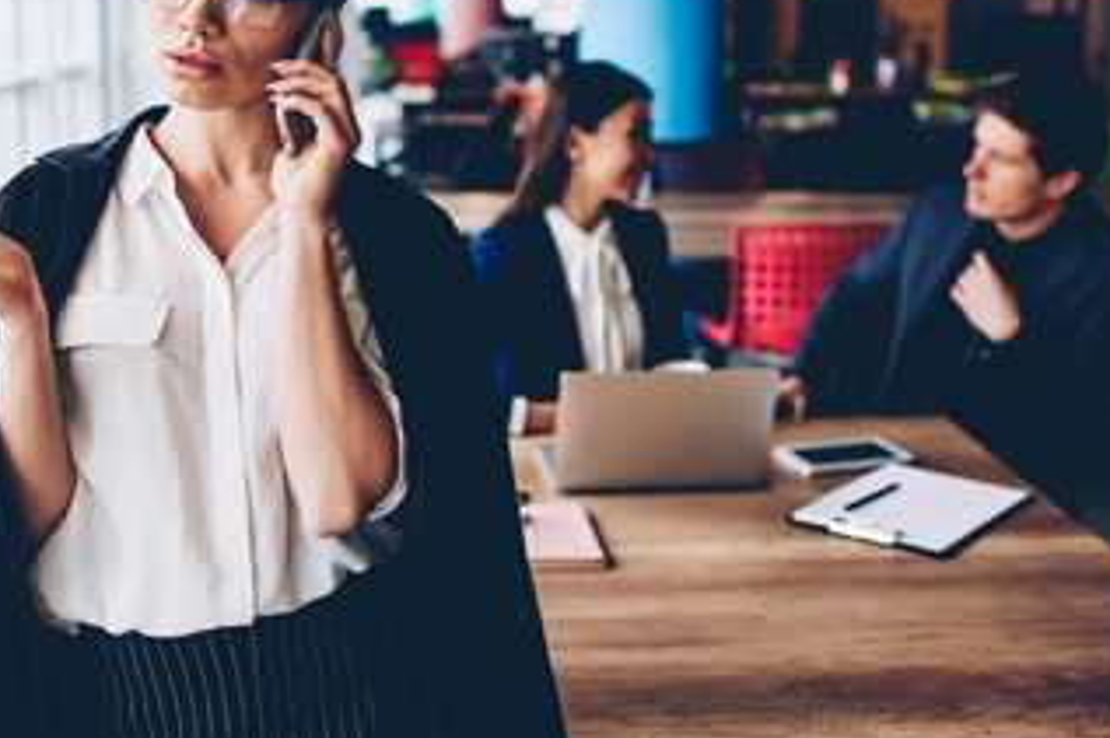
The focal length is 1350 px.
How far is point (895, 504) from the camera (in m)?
2.18
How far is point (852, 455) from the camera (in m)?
2.40
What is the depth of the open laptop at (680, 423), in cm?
219.3
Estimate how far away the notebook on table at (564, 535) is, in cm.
202.5
